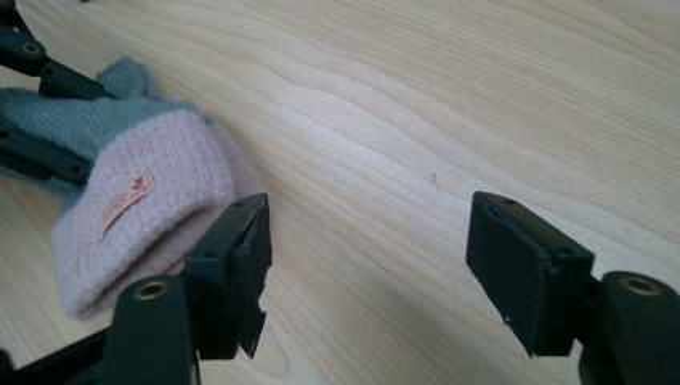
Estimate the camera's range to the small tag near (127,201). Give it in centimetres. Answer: 13.2 cm
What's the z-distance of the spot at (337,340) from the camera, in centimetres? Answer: 13.7 cm
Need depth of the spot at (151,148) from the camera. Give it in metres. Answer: 0.144 m
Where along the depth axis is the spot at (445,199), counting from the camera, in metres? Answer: 0.154 m
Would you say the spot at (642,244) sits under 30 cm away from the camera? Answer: yes
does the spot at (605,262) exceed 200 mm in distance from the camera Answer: no
